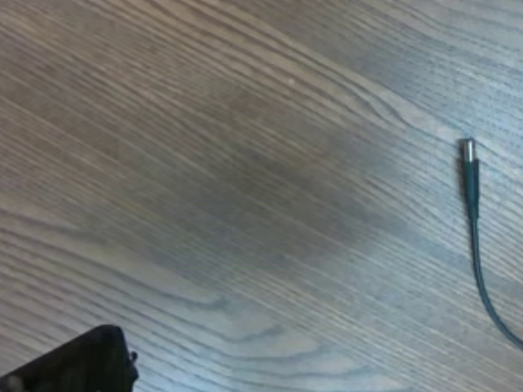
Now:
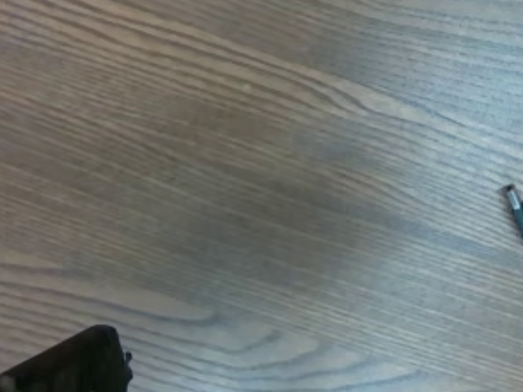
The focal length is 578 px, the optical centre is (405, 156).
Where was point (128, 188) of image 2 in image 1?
[157, 161]
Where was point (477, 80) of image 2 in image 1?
[517, 112]
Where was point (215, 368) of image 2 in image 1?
[211, 353]
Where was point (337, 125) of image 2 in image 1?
[373, 133]
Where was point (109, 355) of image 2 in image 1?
on the gripper
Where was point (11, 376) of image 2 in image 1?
on the gripper
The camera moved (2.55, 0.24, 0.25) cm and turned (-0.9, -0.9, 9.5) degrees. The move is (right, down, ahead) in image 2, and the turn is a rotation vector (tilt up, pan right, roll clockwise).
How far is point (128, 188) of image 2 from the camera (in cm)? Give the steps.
Same point in image 1: (157, 161)
Lens distortion: small
Without the rotation = (157, 161) rotated by (0.9, 0.9, -9.5) degrees = (171, 192)
Disparity in x = 171 - 128 = 43 px
Pixels from centre = 171 - 405 = -234 px
Depth = (focal length × move right - pixels from centre × move ahead) / disparity = (578 × 2.55 - (-234) × 0.25) / 43 = (1473.9 - (-58.5)) / 43 = 1532.4 / 43 = 35.6 cm
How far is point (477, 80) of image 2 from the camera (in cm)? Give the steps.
Same point in image 1: (517, 112)
Lens distortion: small
Without the rotation = (517, 112) rotated by (0.9, 0.9, -9.5) degrees = (517, 84)
Disparity in x = 517 - 477 = 40 px
Pixels from centre = 517 - 405 = 112 px
Depth = (focal length × move right - pixels from centre × move ahead) / disparity = (578 × 2.55 - 112 × 0.25) / 40 = (1473.9 - 28) / 40 = 1445.9 / 40 = 36.1 cm
